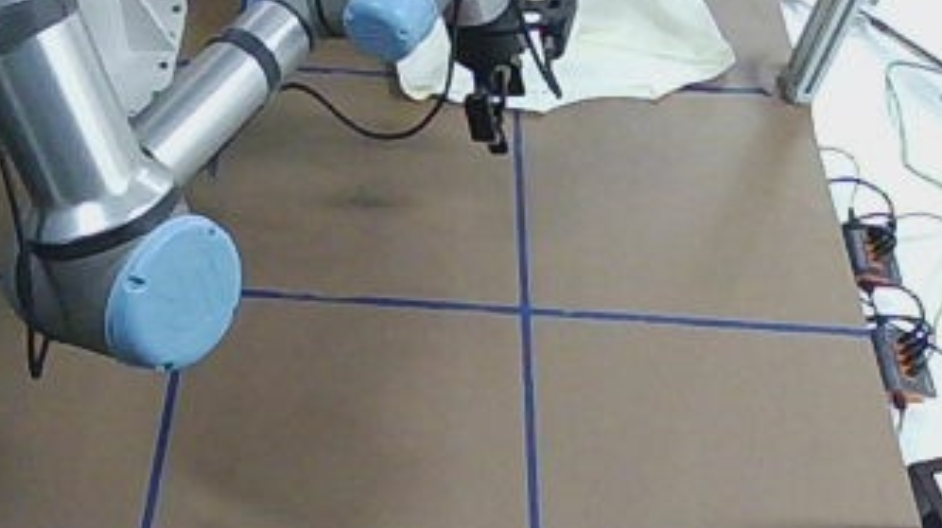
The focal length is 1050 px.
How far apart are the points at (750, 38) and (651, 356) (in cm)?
59.5
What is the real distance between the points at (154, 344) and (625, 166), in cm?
84.3
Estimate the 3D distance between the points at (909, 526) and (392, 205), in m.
0.679
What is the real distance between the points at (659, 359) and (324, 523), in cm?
43.3
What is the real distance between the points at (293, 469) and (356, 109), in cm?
56.0
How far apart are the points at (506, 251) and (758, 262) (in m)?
0.308
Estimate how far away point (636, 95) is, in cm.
144.4
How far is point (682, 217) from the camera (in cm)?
132.0
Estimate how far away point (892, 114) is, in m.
1.574
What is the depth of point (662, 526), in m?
1.083
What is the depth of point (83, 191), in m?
0.718
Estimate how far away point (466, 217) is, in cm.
131.8
